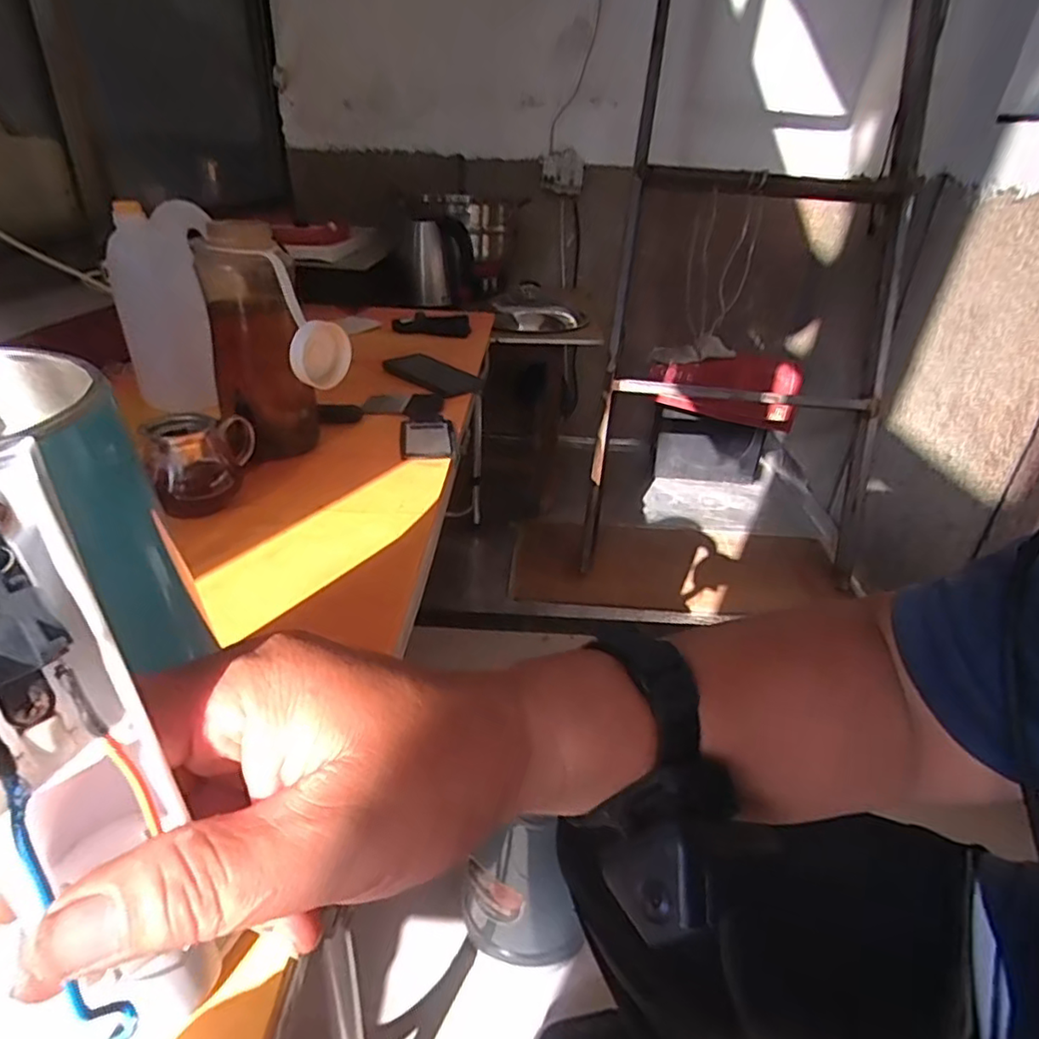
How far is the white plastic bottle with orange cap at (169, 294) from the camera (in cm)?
78.0
